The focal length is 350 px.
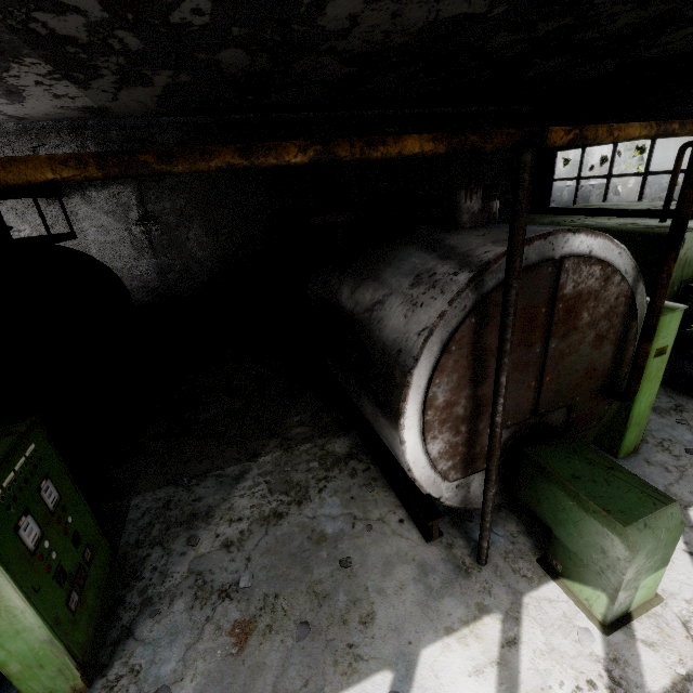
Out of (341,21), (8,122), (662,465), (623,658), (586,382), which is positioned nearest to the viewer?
(623,658)

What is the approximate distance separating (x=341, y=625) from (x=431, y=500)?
1.78 meters

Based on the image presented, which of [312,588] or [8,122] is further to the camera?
[8,122]

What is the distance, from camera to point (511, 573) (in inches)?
161

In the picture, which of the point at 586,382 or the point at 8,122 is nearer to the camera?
the point at 586,382

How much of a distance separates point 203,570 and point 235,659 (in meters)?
1.20

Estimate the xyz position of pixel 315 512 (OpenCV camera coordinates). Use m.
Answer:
(-0.46, 2.45, 5.11)

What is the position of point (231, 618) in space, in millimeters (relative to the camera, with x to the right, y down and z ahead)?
(-1304, 3079, 3918)

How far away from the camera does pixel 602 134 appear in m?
2.66

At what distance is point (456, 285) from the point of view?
3.34 m

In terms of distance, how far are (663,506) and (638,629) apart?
1.37m

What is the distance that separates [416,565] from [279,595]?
1675mm

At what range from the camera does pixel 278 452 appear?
6.40 m

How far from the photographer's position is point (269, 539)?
478 cm

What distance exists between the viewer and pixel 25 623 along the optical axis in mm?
2953

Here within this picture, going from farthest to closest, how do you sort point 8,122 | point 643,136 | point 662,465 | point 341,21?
point 8,122 > point 341,21 > point 662,465 > point 643,136

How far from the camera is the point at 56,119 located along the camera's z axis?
1016 cm

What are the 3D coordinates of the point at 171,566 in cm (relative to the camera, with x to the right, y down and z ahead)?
(-229, 289, 455)

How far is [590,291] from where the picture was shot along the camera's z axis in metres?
3.81

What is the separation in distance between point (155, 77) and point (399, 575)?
10541 millimetres

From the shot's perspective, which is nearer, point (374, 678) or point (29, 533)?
point (29, 533)

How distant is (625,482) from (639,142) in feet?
81.9

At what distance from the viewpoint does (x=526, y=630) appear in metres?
3.57
